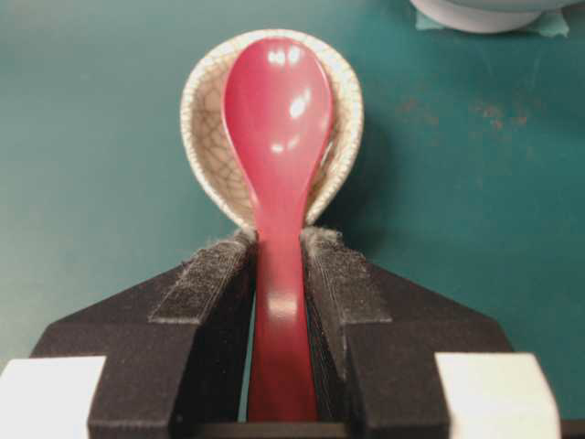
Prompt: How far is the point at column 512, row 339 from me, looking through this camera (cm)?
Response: Approx. 18.4 centimetres.

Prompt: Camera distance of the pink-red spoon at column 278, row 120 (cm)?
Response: Approx. 20.1 centimetres.

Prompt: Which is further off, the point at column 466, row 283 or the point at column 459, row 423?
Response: The point at column 466, row 283.

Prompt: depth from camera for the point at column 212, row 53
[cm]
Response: Approx. 21.5 centimetres.

